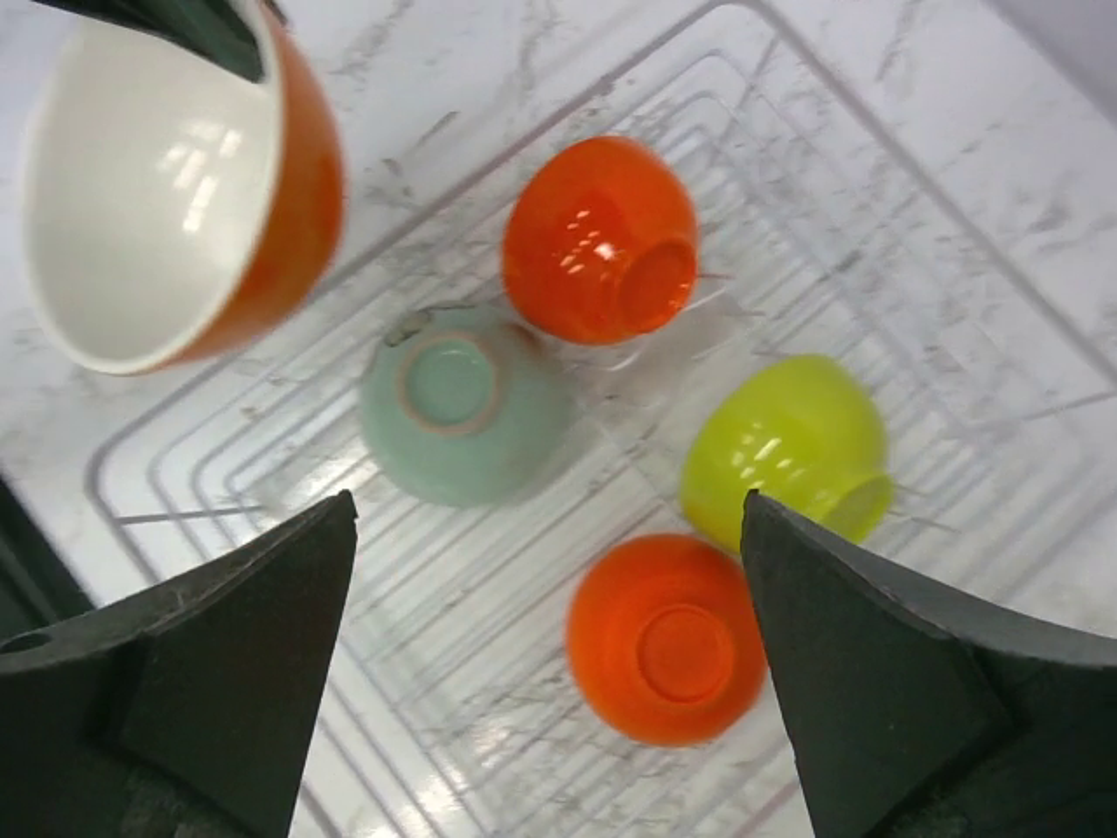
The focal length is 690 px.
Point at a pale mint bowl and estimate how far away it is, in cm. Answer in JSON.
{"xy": [466, 405], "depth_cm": 33.7}
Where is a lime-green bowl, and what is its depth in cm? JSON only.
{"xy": [800, 437], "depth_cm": 30.4}
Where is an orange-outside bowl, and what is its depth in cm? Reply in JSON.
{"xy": [665, 650], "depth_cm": 32.3}
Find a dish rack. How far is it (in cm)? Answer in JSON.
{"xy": [459, 732], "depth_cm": 39.2}
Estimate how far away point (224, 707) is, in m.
0.09
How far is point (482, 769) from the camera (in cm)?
38.8
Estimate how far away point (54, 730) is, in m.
0.06
